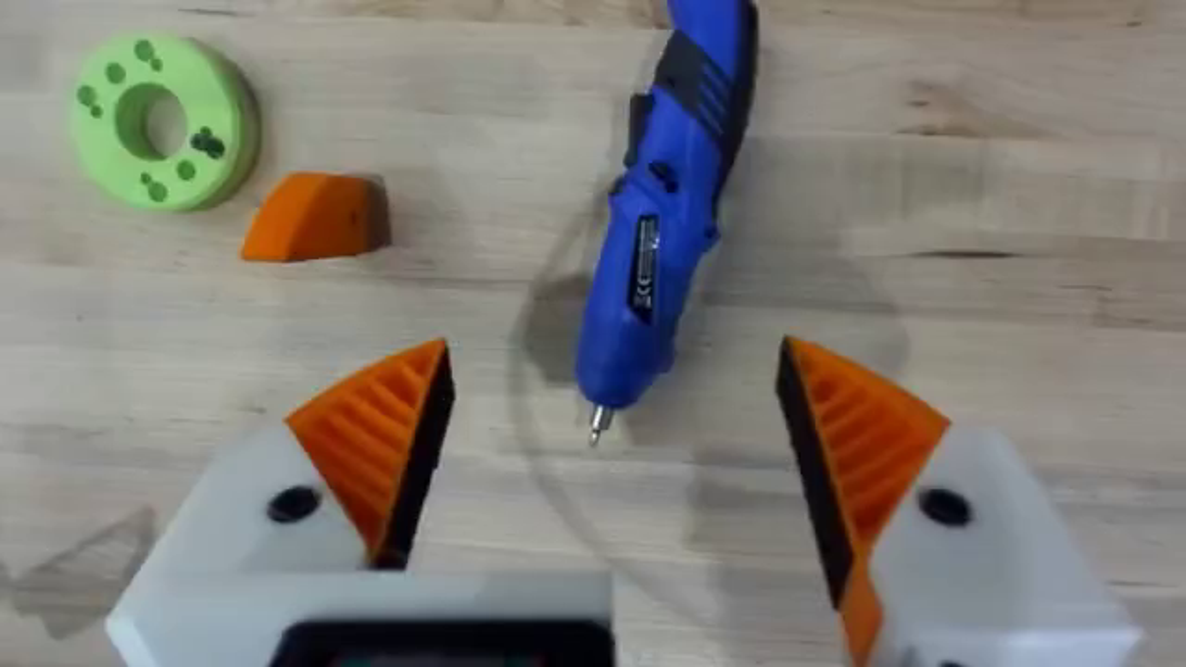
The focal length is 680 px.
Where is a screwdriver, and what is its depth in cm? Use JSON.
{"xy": [660, 221], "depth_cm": 31.0}
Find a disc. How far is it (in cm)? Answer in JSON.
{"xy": [165, 121], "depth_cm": 35.7}
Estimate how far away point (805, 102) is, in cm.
33.9
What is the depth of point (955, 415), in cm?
35.7
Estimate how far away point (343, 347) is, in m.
0.370
